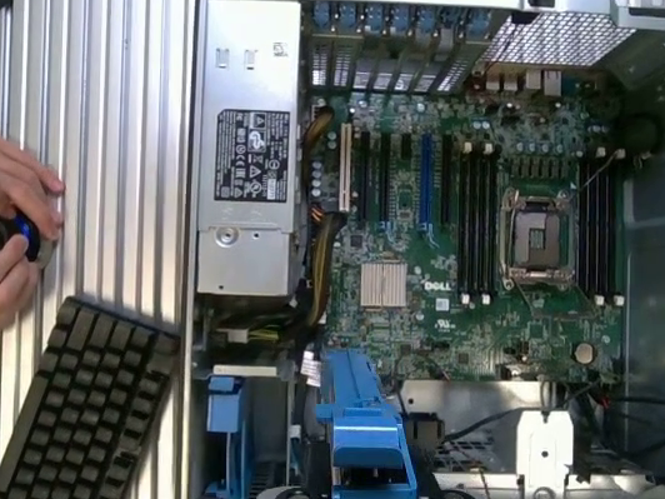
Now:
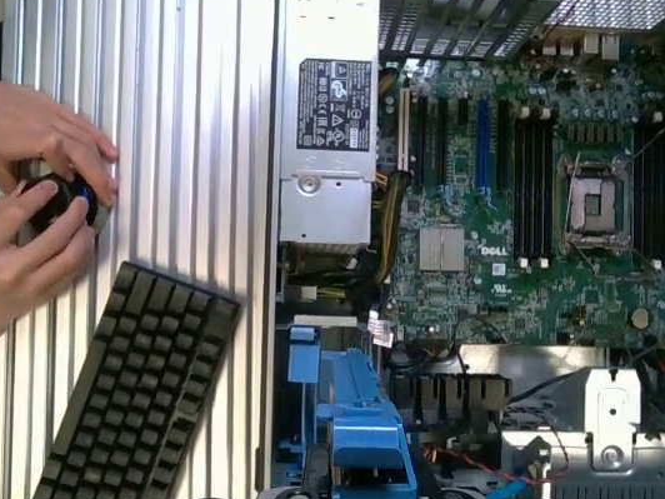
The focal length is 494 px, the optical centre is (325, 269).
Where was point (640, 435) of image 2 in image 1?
[572, 477]
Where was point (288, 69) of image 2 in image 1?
[206, 119]
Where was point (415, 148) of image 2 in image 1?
[358, 183]
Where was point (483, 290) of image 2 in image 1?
[426, 326]
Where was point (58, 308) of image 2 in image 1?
[3, 342]
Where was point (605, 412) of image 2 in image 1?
[537, 454]
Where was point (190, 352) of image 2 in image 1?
[131, 387]
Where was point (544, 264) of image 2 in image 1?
[486, 300]
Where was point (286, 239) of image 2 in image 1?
[204, 291]
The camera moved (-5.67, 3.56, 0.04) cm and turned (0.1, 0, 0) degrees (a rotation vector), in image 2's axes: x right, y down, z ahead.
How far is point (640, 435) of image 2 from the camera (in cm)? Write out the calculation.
In image 1: (572, 477)
Lens distortion: small
Corrected for the turn = (572, 477) rotated by (-0.1, 0, 0) degrees = (572, 478)
Disparity in x = 572 - 640 = -68 px
Pixels from centre = 572 - 325 = 247 px
Depth = (focal length * move right - pixels from centre * move ahead) / disparity = (494 * (-5.67) - 247 * 0.04) / (-68) = (-2800.98 - 9.88) / (-68) = -2810.86 / (-68) = 41.3 cm
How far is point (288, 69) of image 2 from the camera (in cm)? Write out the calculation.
In image 1: (206, 119)
Lens distortion: small
Corrected for the turn = (206, 119) rotated by (-0.1, 0, 0) degrees = (206, 120)
Disparity in x = 206 - 288 = -82 px
Pixels from centre = 206 - 325 = -119 px
Depth = (focal length * move right - pixels from centre * move ahead) / disparity = (494 * (-5.67) - (-119) * 0.04) / (-82) = (-2800.98 - (-4.76)) / (-82) = -2796.22 / (-82) = 34.1 cm
